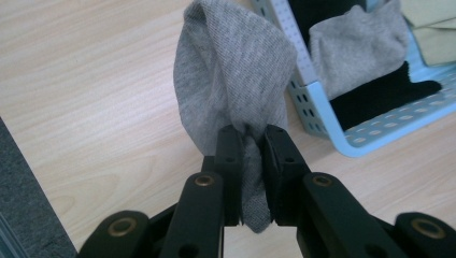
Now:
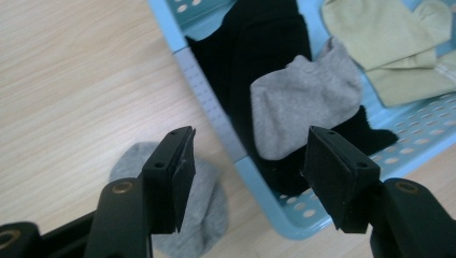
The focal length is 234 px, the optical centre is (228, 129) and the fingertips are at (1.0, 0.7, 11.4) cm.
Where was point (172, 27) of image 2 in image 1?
out of view
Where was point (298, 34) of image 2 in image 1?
out of view
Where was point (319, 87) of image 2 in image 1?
[371, 38]
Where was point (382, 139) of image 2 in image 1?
[425, 89]
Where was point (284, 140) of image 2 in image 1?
[334, 83]
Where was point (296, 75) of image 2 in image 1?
[354, 23]
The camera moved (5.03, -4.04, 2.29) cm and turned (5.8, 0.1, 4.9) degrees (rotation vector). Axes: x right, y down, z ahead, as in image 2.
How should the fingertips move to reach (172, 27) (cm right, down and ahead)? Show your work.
Match in image 1: out of view, so can't triangulate
Depth ≈ 14.7 cm
Right of the camera = (x - centre x) × depth / focal length = (172 - 228) × 14.7 / 234 = -3.5 cm
Down from the camera = (y - centre y) × depth / focal length = (27 - 129) × 14.7 / 234 = -6.4 cm
Offset = (right, down, depth) - fingertips = (-3.5, -6.4, 14.7) - (1.0, 0.7, 11.4) = (-4.5, -7.1, 3.3) cm
Between the fingers? no
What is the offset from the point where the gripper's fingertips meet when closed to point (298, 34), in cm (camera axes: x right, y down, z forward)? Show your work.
Match in image 1: out of view, so can't triangulate
Depth ≈ 22.7 cm
Right of the camera = (x - centre x) × depth / focal length = (298 - 228) × 22.7 / 234 = 6.8 cm
Down from the camera = (y - centre y) × depth / focal length = (34 - 129) × 22.7 / 234 = -9.2 cm
Offset = (right, down, depth) - fingertips = (6.8, -9.2, 22.7) - (1.0, 0.7, 11.4) = (5.8, -9.9, 11.3) cm
Between the fingers? no
